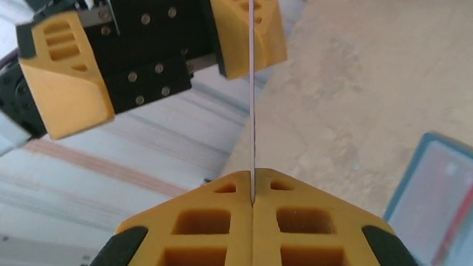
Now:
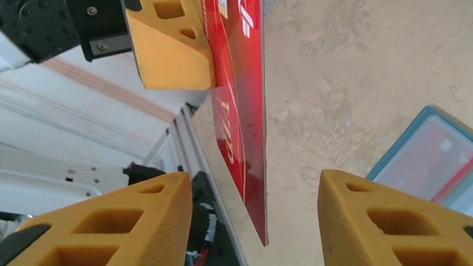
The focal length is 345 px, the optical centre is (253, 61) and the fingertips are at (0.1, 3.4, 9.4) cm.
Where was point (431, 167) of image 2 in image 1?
[441, 195]
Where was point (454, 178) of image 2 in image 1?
[465, 201]
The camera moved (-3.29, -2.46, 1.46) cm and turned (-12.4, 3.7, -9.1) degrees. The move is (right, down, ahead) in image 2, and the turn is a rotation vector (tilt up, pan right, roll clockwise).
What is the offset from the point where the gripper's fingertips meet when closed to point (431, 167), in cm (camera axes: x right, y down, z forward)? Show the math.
Same point in image 1: (441, 195)
Lens distortion: small
Without the rotation = (441, 195) rotated by (12.4, -3.7, 9.1) degrees = (387, 135)
Shift in x = 387 - 431 = -44 px
Pixels from centre = 387 - 253 = 134 px
Depth = (focal length * move right - pixels from centre * move ahead) / shift = (345 * (-3.29) - 134 * 1.46) / (-44) = (-1135.05 - 195.64) / (-44) = -1330.69 / (-44) = 30.2 cm
Right of the camera: about 15.7 cm
Down from the camera: about 9.3 cm
Offset = (right, down, depth) - fingertips = (15.7, 9.3, 30.2) - (0.1, 3.4, 9.4) = (15.6, 5.9, 20.8) cm
Would closing now pinch that exact spot? no
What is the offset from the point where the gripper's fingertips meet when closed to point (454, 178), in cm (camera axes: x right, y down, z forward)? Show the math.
Same point in image 1: (465, 201)
Lens distortion: small
Without the rotation = (465, 201) rotated by (12.4, -3.7, 9.1) degrees = (406, 143)
Shift in x = 406 - 454 = -48 px
Pixels from centre = 406 - 253 = 153 px
Depth = (focal length * move right - pixels from centre * move ahead) / shift = (345 * (-3.29) - 153 * 1.46) / (-48) = (-1135.05 - 223.38) / (-48) = -1358.43 / (-48) = 28.3 cm
Right of the camera: about 16.7 cm
Down from the camera: about 9.6 cm
Offset = (right, down, depth) - fingertips = (16.7, 9.6, 28.3) - (0.1, 3.4, 9.4) = (16.6, 6.2, 18.9) cm
Would closing now pinch that exact spot? no
